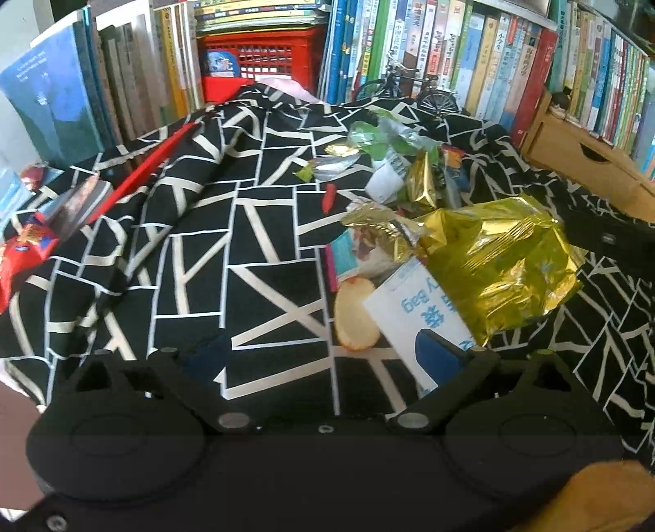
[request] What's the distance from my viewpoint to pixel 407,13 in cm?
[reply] 33.8 cm.
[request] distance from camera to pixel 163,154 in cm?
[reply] 32.6 cm.
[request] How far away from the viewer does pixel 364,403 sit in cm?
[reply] 21.1 cm.
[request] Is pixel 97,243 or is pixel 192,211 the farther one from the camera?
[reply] Pixel 192,211.
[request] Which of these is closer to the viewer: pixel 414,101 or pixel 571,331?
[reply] Pixel 571,331.
